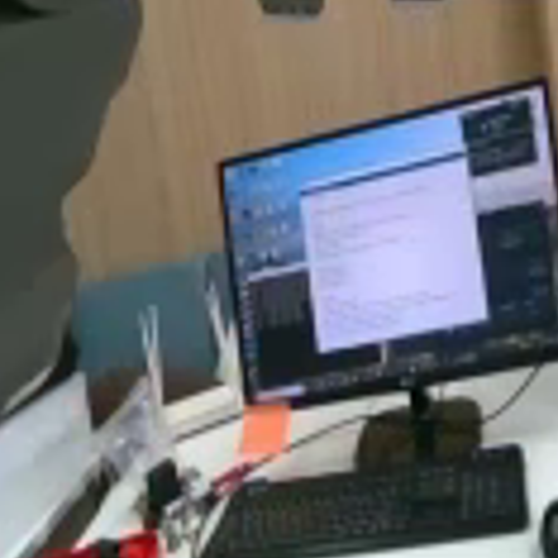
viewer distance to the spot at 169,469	112 cm
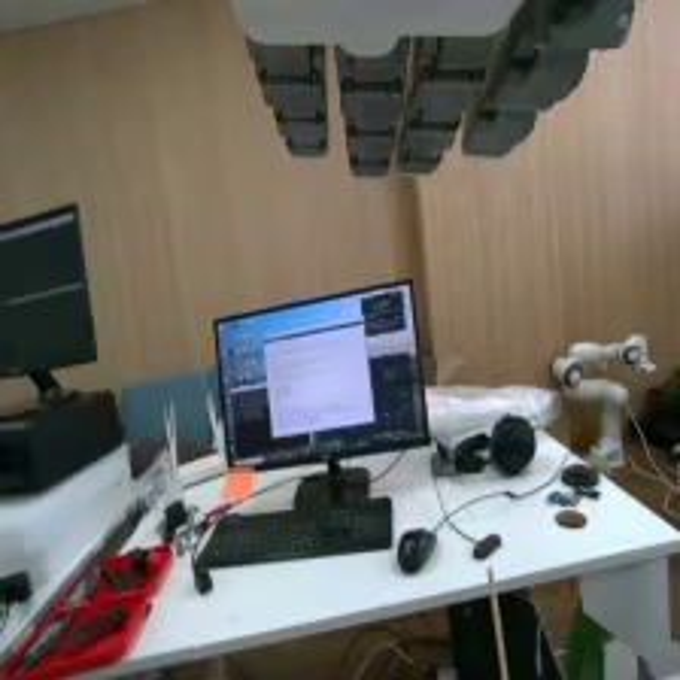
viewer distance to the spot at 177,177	271 cm
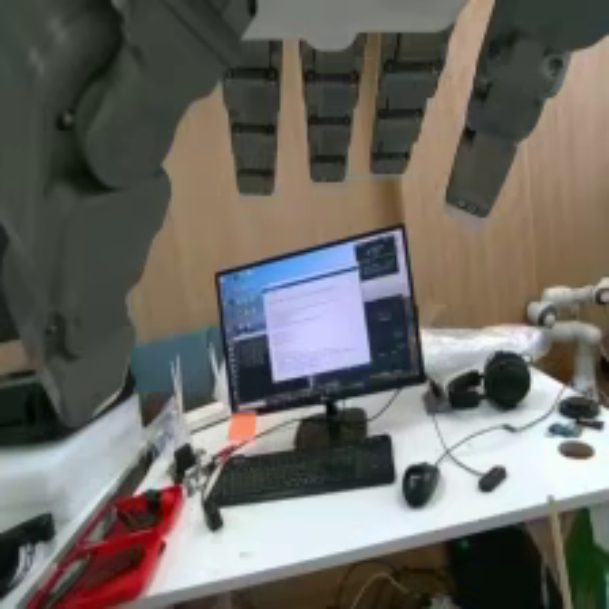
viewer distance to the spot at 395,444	93 cm
